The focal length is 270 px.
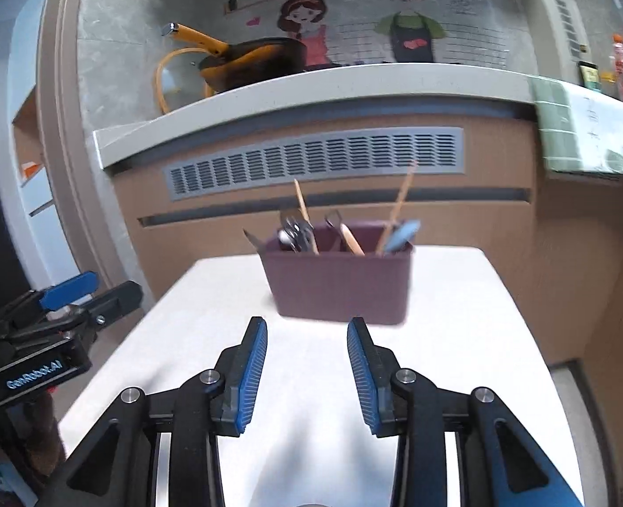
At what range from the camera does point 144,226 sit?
602 millimetres

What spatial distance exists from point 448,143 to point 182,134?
48.1 centimetres

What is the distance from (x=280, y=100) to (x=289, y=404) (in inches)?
16.73

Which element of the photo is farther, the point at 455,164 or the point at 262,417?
the point at 455,164

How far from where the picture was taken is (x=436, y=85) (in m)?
0.328

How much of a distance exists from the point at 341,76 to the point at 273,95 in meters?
0.114

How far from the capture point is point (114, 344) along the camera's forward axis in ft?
2.181

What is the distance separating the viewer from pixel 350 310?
32.7 centimetres

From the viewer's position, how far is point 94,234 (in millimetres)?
498

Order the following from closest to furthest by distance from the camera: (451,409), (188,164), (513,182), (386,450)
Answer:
(451,409) < (386,450) < (513,182) < (188,164)

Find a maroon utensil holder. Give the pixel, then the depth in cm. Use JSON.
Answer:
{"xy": [339, 284], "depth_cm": 31.1}

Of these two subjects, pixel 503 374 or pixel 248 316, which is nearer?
pixel 503 374

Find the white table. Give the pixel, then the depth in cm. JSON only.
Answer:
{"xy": [454, 330], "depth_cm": 29.0}

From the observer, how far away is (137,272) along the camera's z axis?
0.644 meters

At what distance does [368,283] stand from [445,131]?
0.295 meters

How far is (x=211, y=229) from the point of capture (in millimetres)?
556

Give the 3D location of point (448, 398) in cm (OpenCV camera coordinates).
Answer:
(4.3, 4.5, 6.9)

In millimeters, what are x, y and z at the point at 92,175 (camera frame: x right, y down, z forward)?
(-530, -190, 482)

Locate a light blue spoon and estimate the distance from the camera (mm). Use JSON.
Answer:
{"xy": [403, 232], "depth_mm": 299}

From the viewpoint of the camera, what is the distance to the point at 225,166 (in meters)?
0.485
